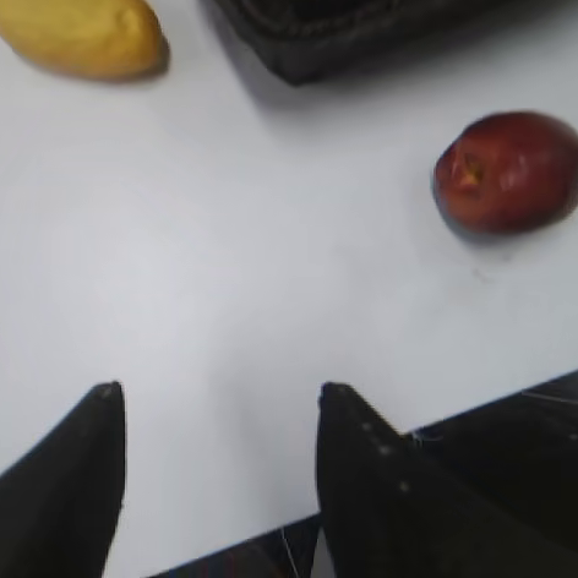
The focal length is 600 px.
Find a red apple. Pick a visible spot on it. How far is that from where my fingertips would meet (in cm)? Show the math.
Where the fingertips would meet: at (219, 422), depth ≈ 12.0 cm
Red apple: at (513, 170), depth ≈ 33.6 cm
Ahead = object depth - fingertip depth = 33.6 - 12.0 = 21.6 cm
Right of the fingertips ≈ 16.6 cm
Down from the fingertips ≈ -8.3 cm
Total distance = sqrt(ahead^2 + right^2 + down^2) = sqrt(21.6^2 + 16.6^2 + (-8.3)^2) = 28.5 cm
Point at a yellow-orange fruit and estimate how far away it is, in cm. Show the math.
Pixel: (76, 31)
Edges: (0, 36), (164, 36)
Span in the image = 164 - 0 = 164 px
Physical span ≈ 11.0 cm
Depth = focal length * physical span / span in the image = 600 * 11.0 / 164 = 40.2 cm
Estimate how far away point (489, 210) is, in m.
0.35
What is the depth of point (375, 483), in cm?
8.5
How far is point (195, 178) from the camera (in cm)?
41.1
